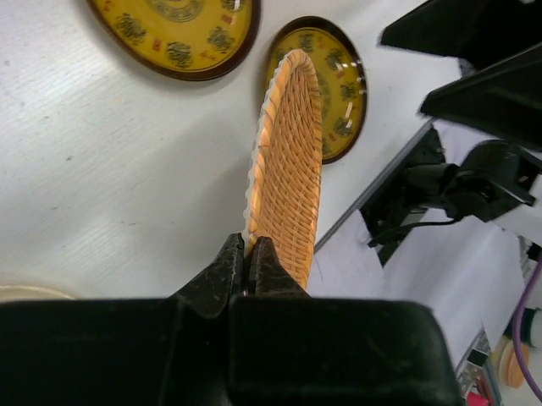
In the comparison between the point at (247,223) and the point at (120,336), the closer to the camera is the point at (120,336).
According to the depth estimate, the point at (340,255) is 42.0 centimetres from the camera.
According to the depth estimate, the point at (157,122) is 27.3 centimetres from the camera.
